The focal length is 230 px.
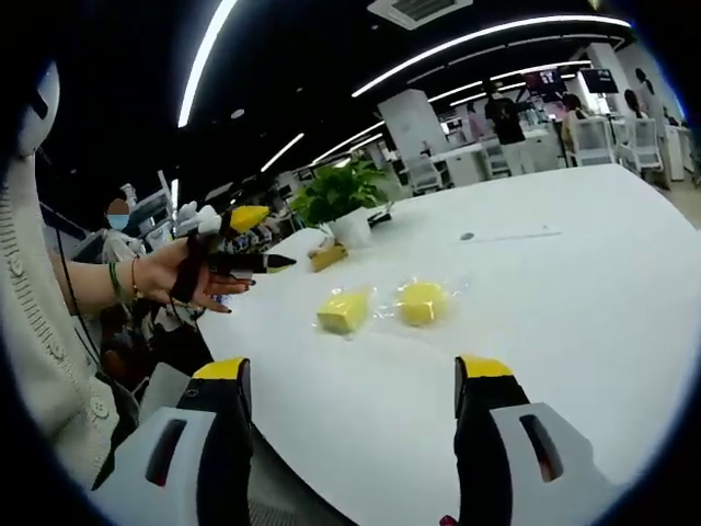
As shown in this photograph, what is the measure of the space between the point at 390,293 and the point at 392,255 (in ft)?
0.644

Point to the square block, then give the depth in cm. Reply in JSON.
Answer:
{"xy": [343, 311], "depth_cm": 42.0}

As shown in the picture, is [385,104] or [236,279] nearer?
[236,279]

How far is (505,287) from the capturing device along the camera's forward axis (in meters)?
0.324

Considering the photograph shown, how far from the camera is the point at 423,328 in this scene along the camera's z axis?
34.6cm

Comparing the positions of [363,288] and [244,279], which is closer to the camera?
[244,279]

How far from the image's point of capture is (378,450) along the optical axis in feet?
0.617

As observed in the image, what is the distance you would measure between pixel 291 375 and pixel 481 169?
130.66 inches

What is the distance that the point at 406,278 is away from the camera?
1.675 feet

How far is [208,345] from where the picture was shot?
2.081 ft

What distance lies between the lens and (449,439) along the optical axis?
166 millimetres

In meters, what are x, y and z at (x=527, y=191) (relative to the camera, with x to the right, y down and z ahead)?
(0.615, -0.237, 0.614)

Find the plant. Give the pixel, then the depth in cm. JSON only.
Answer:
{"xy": [337, 193], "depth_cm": 77.0}

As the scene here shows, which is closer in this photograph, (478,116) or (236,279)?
(236,279)

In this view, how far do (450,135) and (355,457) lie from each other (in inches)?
240.43

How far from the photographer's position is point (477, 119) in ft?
11.889

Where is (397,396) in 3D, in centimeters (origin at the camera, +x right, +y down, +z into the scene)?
(5.7, 17.4, 25.2)

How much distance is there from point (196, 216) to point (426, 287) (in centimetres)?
39.0

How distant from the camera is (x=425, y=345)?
0.310 meters
